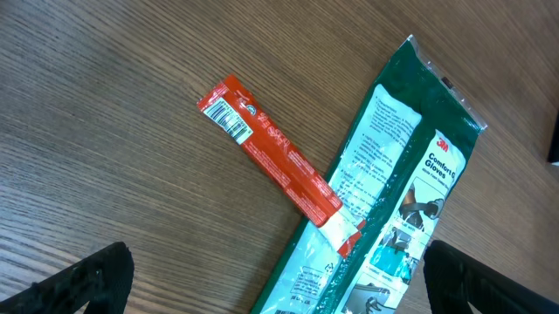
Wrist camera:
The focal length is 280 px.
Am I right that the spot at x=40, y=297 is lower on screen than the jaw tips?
Yes.
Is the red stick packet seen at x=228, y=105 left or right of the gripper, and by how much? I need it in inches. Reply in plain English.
Taken left-right from the claw, the red stick packet seen at x=228, y=105 is located 1.4 in left.
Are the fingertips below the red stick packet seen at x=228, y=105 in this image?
Yes.
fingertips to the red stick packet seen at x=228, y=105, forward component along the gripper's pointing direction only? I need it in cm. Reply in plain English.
The forward offset of the red stick packet seen at x=228, y=105 from the gripper's fingertips along the approach axis is 11.8 cm.
